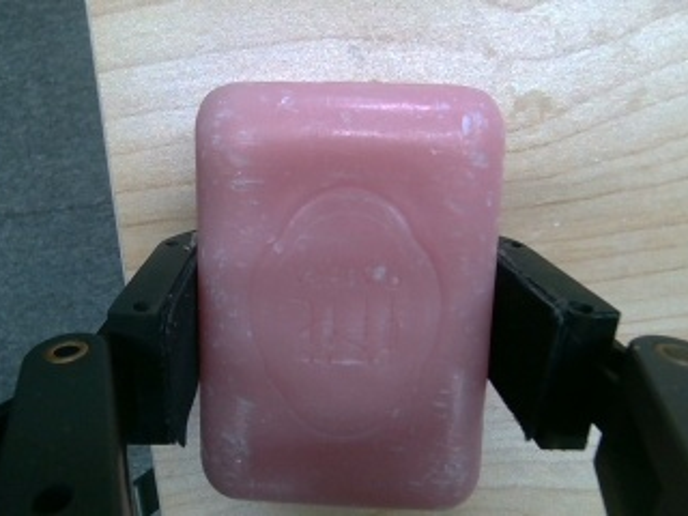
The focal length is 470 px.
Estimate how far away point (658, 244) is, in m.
0.103
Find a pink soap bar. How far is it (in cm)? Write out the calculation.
Pixel: (351, 168)
Edges: (201, 295), (491, 295)
Size in the image = 491 - 201 = 290 px
Physical size ≈ 4.8 cm
Distance from the camera = focal length * physical size / size in the image = 470 * 4.8 / 290 = 7.8 cm
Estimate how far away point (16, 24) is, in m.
0.763
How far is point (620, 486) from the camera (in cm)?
6.4
